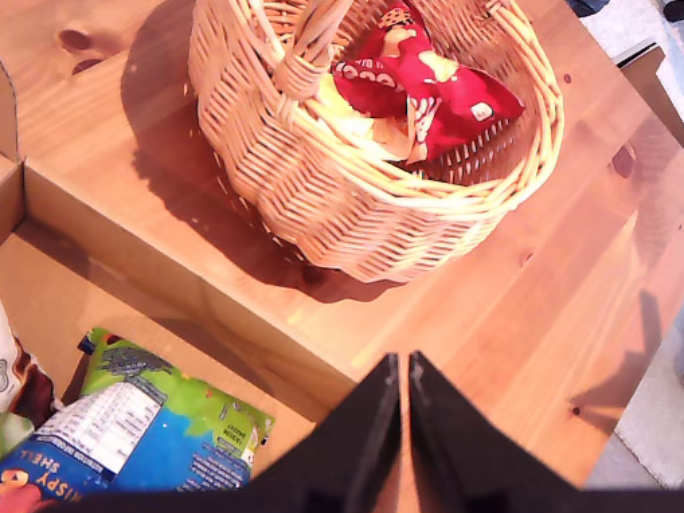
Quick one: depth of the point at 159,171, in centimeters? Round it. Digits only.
36
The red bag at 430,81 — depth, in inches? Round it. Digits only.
14
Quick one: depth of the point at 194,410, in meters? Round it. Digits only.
0.29
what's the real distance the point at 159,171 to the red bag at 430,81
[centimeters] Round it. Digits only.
17
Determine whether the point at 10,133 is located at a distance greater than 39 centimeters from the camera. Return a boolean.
False
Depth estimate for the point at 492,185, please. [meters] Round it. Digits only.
0.30
